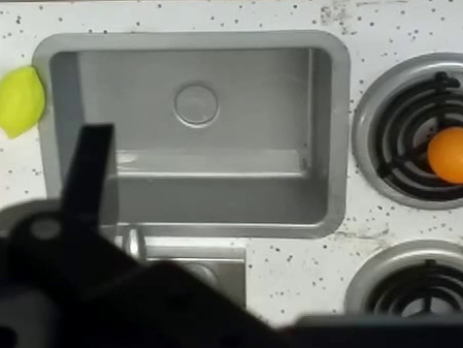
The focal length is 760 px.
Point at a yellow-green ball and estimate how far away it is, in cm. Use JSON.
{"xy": [20, 100], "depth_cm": 58.0}
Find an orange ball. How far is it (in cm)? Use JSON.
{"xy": [458, 156], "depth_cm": 58.5}
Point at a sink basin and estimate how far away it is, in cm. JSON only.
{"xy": [198, 228], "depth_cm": 65.0}
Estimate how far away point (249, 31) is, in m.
0.583
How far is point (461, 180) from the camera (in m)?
0.592
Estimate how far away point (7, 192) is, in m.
0.654
